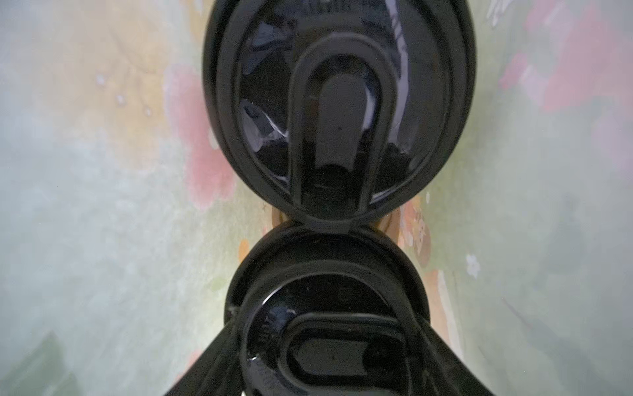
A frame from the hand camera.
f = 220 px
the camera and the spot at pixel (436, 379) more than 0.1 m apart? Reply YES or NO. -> NO.
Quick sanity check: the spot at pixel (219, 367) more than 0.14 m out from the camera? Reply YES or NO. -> NO.
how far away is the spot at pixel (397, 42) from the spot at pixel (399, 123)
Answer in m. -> 0.020 m.
